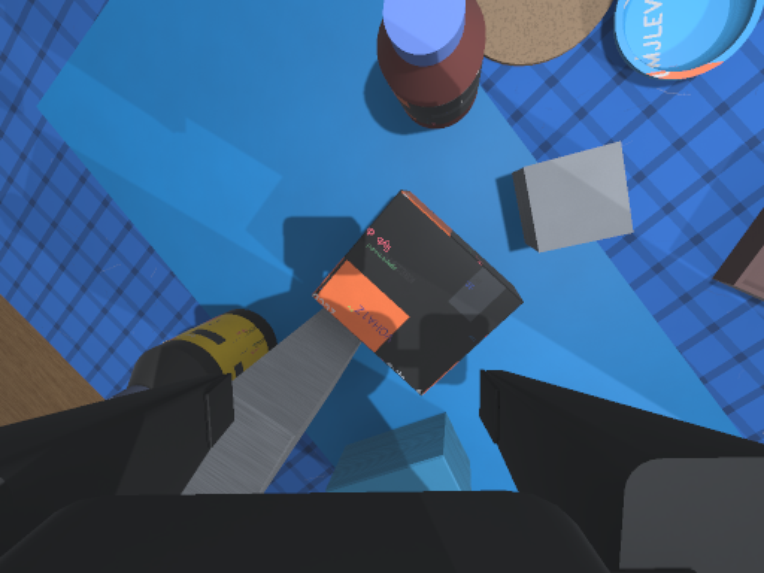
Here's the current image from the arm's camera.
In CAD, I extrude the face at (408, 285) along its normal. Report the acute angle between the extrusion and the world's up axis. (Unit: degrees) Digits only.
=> 0
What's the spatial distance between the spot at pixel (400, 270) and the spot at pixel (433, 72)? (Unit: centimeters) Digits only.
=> 10.3
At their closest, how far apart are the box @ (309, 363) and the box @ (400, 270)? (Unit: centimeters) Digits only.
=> 0.4
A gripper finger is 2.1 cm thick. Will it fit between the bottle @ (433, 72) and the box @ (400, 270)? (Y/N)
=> Y.
